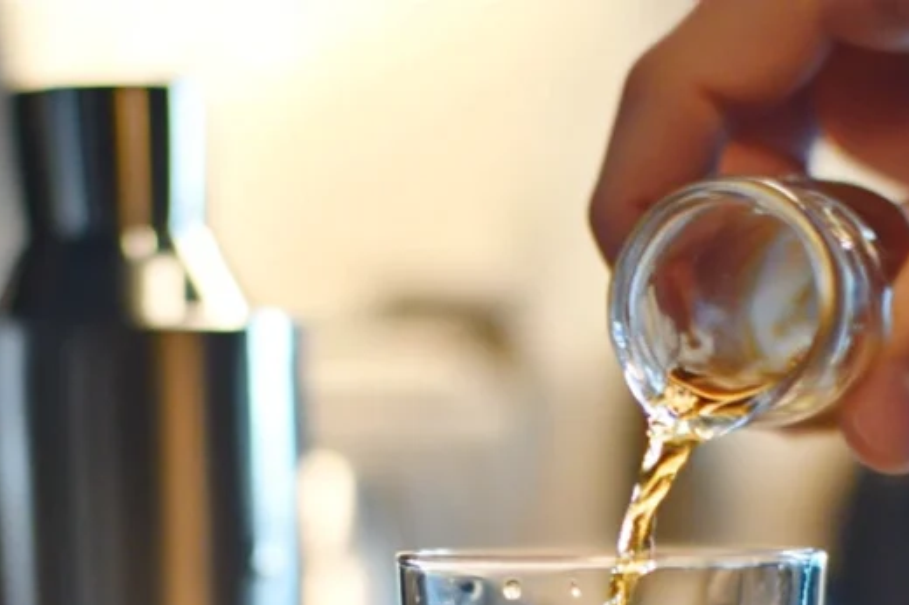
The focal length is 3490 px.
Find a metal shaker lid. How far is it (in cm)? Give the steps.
Location: (111, 159)
Edges: (20, 158), (203, 159)
Size in the image = sqrt((203 - 20)^2 + (159 - 158)^2) = 183 px
True size ≈ 3.9 cm
Distance = focal length * true size / size in the image = 3490 * 3.9 / 183 = 74.4 cm
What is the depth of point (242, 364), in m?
0.744
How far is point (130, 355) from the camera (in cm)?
73.0
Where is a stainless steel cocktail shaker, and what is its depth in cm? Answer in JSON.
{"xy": [121, 590], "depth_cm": 73.4}
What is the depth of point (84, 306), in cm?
73.2
